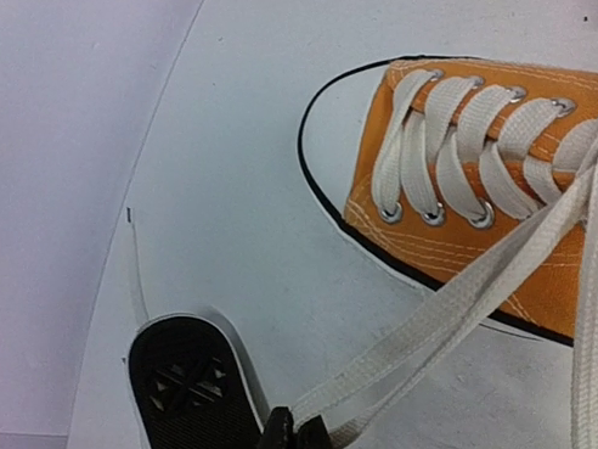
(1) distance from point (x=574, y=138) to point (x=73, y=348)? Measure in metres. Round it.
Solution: Somewhere around 0.64 meters.
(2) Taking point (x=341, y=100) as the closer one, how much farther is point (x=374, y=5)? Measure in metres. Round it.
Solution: That's about 0.06 meters.
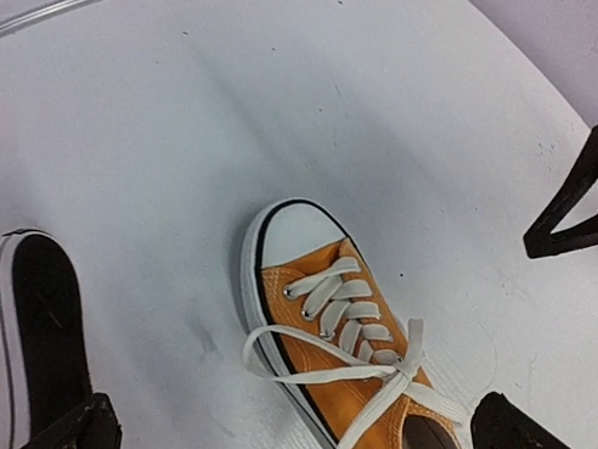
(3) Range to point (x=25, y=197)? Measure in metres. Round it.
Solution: Close to 0.27 meters.
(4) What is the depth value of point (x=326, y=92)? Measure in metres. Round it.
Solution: It's roughly 0.39 meters from the lens.
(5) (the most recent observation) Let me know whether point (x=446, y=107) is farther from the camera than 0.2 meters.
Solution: yes
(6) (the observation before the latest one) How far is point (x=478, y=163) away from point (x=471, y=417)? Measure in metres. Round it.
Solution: ~0.10 meters
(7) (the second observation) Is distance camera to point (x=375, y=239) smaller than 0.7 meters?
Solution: yes
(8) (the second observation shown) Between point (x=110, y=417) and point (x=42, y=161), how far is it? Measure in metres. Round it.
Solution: Somewhere around 0.27 meters.
